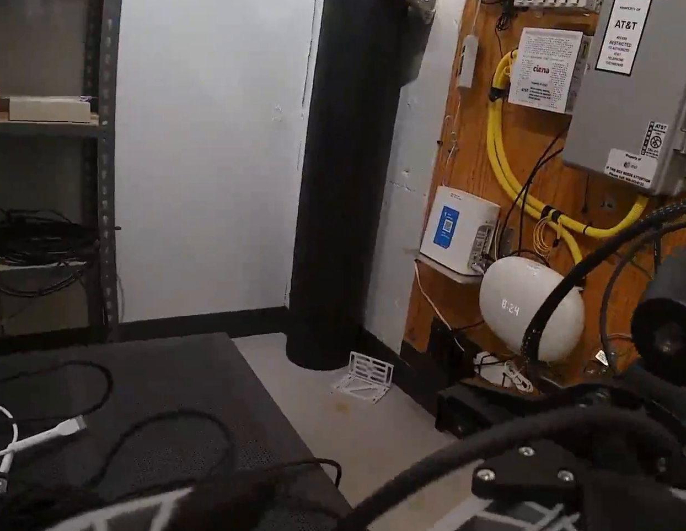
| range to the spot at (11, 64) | 1.393 metres |
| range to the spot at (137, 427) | 0.459 metres |
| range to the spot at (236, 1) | 1.636 metres |
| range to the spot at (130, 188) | 1.680 metres |
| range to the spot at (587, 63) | 0.976 metres |
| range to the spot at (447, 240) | 1.410 metres |
